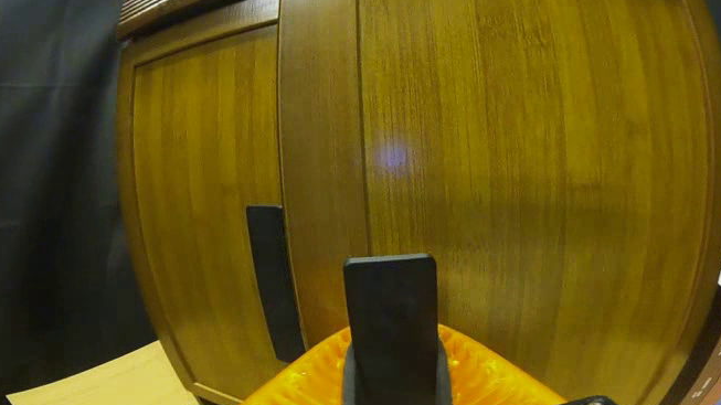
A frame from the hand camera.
which is deeper the spot at x=189, y=309 or the spot at x=510, y=108
Answer in a sentence. Checking the spot at x=189, y=309 against the spot at x=510, y=108, the farther from the camera turns out to be the spot at x=189, y=309.
Nearer to camera: the spot at x=91, y=131, or the spot at x=205, y=336? Answer in a sentence. Looking at the spot at x=91, y=131 and the spot at x=205, y=336, the camera sits closer to the spot at x=205, y=336.
Compute the depth of the spot at x=623, y=98 in camera coordinates. Answer in a sentence. In camera coordinates, the spot at x=623, y=98 has a depth of 162 millimeters.
